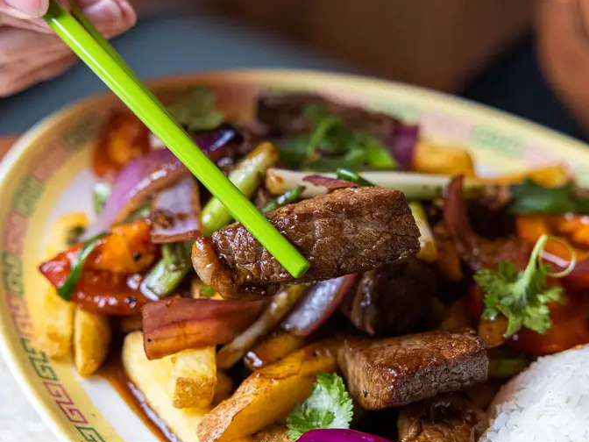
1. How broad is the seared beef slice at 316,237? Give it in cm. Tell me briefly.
Just about 2.1 cm.
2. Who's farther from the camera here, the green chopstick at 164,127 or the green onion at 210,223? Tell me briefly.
Probably the green onion.
